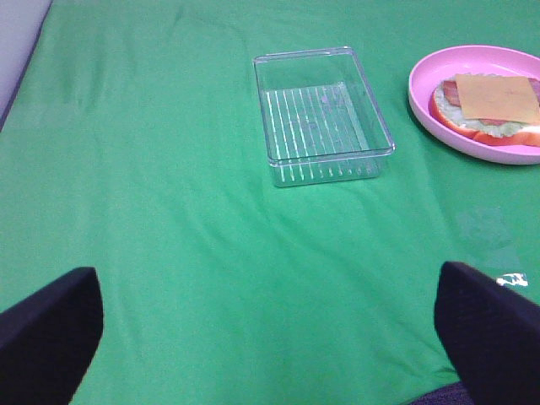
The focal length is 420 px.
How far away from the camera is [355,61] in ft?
1.741

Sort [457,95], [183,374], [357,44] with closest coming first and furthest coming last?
[183,374], [457,95], [357,44]

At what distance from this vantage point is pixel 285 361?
0.345 metres

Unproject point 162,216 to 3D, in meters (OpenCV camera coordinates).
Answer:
(-0.112, 0.034, 0.441)

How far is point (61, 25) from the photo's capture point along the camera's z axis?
69.1cm

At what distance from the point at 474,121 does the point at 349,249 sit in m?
0.220

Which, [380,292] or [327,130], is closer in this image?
[380,292]

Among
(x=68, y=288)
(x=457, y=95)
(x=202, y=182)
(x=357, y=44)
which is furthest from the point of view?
(x=357, y=44)

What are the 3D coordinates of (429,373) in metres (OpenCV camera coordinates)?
(0.129, 0.152, 0.337)

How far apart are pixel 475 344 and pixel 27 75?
67.0 centimetres

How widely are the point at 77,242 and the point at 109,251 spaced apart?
37mm

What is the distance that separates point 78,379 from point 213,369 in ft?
0.843

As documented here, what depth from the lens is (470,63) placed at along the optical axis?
0.576 meters

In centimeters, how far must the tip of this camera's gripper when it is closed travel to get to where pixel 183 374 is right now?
26.2

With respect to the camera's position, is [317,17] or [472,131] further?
[317,17]

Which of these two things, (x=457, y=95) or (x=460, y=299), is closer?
(x=460, y=299)

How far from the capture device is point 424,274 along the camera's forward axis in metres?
0.392

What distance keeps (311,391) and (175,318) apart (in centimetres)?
13.1

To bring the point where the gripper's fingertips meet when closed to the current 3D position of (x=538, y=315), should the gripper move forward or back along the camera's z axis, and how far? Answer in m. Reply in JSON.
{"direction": "back", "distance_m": 0.033}

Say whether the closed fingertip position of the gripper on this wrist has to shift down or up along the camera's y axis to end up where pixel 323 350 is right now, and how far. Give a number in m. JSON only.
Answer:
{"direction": "down", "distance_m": 0.107}

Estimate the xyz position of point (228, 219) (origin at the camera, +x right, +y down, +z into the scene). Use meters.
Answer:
(-0.042, 0.038, 0.436)

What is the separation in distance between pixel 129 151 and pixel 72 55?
0.795ft

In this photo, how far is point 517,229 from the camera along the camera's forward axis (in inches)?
16.57

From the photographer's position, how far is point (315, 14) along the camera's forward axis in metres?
0.696

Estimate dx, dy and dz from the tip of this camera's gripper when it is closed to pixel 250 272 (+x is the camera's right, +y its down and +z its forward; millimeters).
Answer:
(-17, 52, 277)

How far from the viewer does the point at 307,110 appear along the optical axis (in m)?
0.543

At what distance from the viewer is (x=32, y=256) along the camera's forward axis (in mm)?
415
